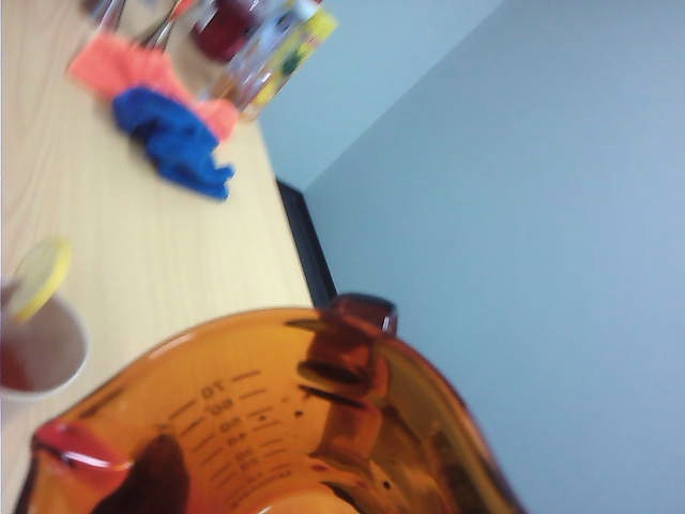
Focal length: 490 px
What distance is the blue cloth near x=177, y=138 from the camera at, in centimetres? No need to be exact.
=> It's roughly 60 centimetres from the lens.
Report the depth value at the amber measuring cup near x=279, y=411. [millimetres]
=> About 90 millimetres from the camera.
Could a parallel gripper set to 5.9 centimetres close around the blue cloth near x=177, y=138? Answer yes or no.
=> No.
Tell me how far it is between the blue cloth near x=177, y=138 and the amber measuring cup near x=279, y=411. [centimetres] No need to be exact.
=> Just about 57 centimetres.
